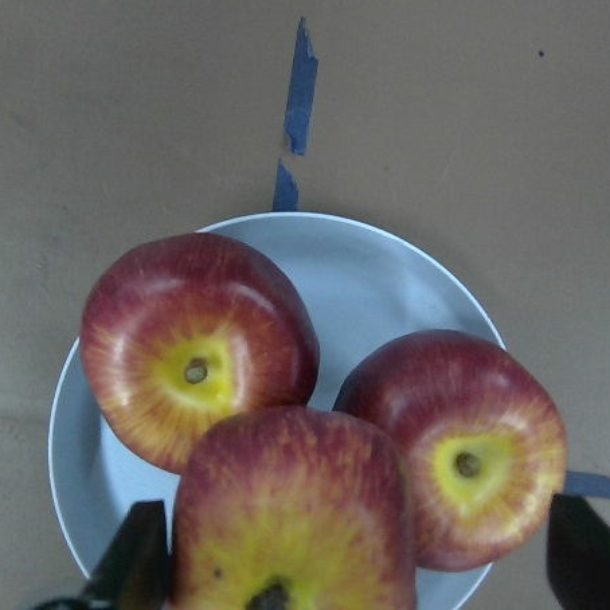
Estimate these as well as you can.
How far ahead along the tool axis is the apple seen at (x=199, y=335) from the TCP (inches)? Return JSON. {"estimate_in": 1.0}
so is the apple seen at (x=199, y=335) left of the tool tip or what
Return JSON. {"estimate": true}
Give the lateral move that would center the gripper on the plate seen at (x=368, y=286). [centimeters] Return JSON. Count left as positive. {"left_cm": -1.1}
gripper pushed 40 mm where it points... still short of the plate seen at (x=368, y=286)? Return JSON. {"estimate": true}
